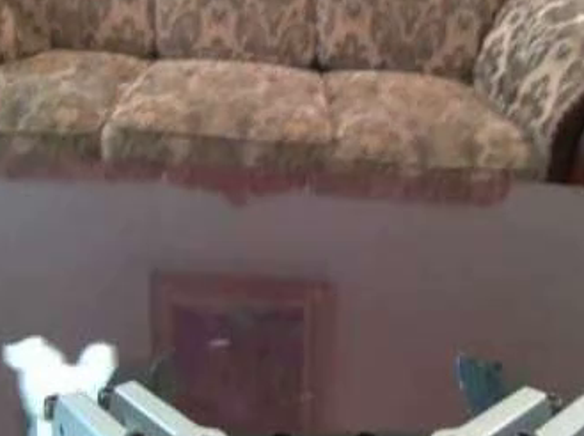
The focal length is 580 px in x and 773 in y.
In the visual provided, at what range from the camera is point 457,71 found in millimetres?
1892

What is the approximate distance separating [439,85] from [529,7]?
0.325 metres

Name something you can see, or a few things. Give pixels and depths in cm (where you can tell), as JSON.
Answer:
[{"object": "tabletop", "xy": [418, 277], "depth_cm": 78.2}, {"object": "white wad", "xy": [54, 364]}]

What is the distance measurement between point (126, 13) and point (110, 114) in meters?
0.535

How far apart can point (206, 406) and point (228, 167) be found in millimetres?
524

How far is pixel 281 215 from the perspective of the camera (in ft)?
2.972

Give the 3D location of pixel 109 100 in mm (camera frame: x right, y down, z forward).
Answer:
(-476, -232, 1488)

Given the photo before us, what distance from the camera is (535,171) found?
4.610ft

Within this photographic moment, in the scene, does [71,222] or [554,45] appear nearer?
[71,222]

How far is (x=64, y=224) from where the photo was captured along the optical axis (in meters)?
0.832

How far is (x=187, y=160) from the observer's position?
53.45 inches

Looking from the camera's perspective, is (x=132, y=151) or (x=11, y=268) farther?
(x=132, y=151)

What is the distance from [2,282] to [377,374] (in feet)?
1.491

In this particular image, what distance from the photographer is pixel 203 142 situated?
135.5 centimetres

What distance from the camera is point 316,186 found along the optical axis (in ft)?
3.283

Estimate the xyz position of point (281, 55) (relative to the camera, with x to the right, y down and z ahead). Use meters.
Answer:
(-0.034, -0.401, 1.876)

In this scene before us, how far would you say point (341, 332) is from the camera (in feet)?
2.200

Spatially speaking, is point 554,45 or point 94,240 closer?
point 94,240
